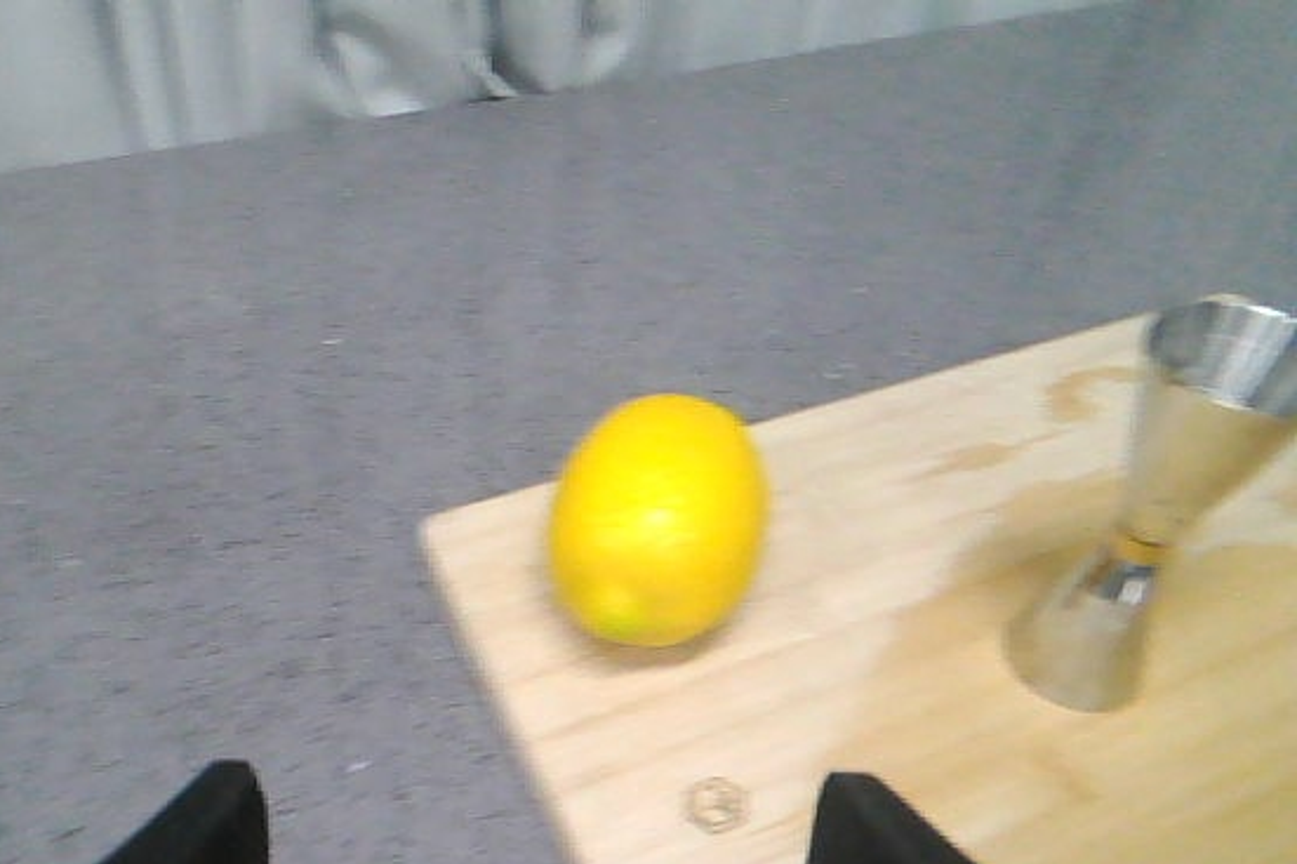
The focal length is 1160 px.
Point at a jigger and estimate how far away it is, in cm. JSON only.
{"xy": [1215, 410], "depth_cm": 27.3}
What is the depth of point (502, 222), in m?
0.566
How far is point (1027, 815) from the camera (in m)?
0.319
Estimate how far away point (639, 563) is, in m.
0.320
